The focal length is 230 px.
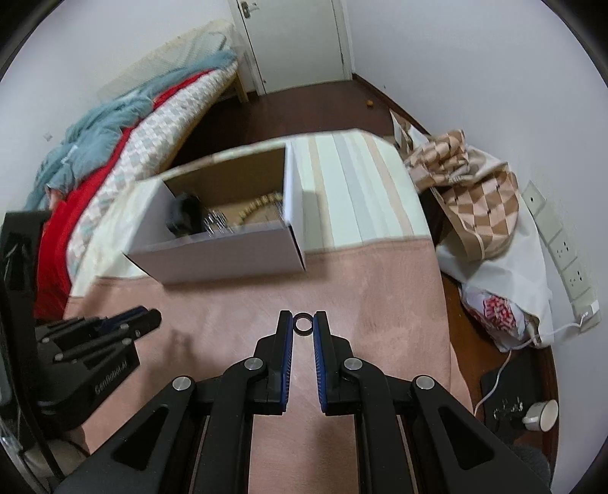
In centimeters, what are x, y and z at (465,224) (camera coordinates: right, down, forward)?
(39.4, -8.3, 46.3)

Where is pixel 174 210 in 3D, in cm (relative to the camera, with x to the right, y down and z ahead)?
(-14.4, -5.4, 23.4)

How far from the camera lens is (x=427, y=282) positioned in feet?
0.64

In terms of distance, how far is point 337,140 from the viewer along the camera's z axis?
329 millimetres

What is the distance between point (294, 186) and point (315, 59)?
7.330 ft

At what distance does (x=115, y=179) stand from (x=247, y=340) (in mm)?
581

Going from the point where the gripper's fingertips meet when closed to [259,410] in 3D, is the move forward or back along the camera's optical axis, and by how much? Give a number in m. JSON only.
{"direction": "back", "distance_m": 0.067}

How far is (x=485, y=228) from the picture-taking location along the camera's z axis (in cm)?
44.7

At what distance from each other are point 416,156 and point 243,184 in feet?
1.77

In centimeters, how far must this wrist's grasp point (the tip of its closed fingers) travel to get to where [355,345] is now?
7.5

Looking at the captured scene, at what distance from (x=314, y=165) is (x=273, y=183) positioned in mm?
74

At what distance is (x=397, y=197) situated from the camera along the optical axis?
25.4 cm

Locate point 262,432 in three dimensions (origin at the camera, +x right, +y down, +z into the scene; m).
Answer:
(-0.032, 0.142, 0.150)

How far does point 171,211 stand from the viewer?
23.6 cm

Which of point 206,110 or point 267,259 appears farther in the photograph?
point 206,110

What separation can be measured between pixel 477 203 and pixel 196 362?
2.337ft

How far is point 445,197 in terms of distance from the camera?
597mm

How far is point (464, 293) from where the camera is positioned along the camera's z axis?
1.736ft

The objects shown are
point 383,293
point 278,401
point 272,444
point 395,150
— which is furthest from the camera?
point 395,150

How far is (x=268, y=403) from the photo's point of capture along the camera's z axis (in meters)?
0.06

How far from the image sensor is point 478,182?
49.8cm

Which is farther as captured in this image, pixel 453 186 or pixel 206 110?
pixel 206 110

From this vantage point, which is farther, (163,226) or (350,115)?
(350,115)

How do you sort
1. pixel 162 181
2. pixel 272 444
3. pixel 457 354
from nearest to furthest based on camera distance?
pixel 272 444 → pixel 162 181 → pixel 457 354

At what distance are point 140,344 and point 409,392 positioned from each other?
273 mm

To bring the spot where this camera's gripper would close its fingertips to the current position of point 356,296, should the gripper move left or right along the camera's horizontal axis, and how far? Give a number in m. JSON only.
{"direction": "right", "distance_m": 0.047}

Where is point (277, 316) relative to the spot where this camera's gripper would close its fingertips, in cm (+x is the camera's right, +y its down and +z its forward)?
(-2.4, 1.6, 7.7)
